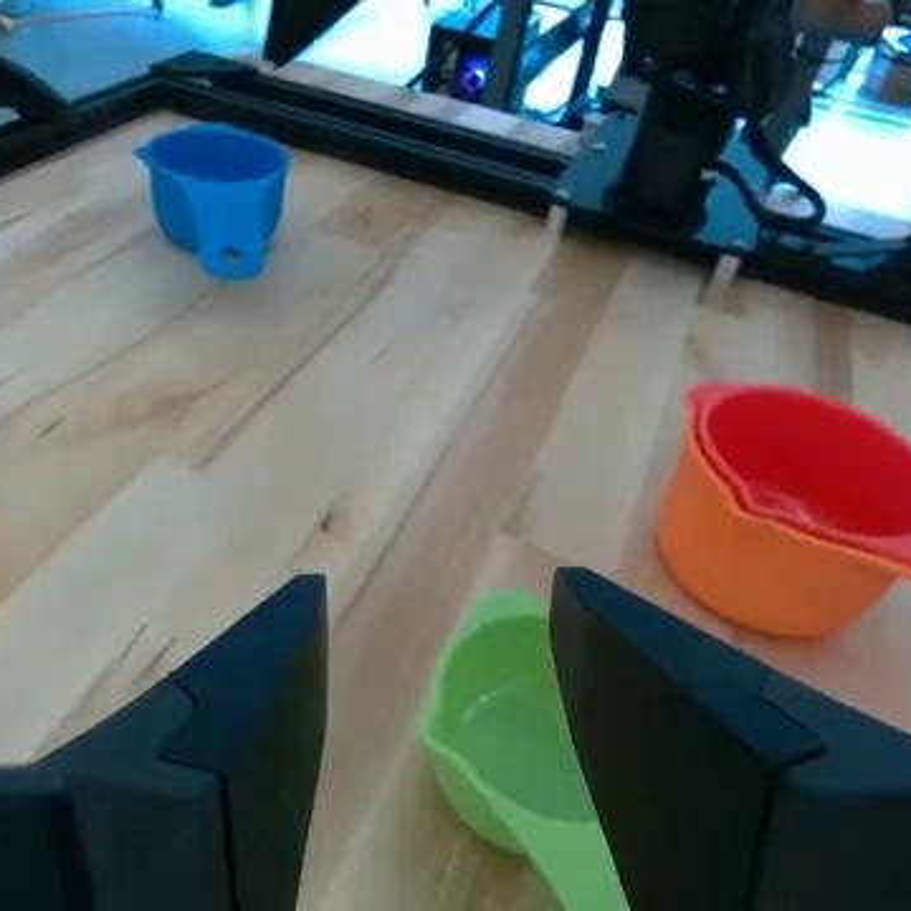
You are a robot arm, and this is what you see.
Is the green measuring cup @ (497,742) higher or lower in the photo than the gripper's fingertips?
The green measuring cup @ (497,742) is lower in the photo.
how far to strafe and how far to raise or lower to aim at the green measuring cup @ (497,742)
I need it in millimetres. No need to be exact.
The offset is 29 mm right and 103 mm down.
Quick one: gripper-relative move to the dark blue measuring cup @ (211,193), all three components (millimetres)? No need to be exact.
Move 87 mm left, 43 mm up and 336 mm forward.
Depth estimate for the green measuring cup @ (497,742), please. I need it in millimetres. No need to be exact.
Estimated at 239 mm.
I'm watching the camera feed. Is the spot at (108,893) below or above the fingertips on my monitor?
In the image, the spot at (108,893) is below the fingertips.
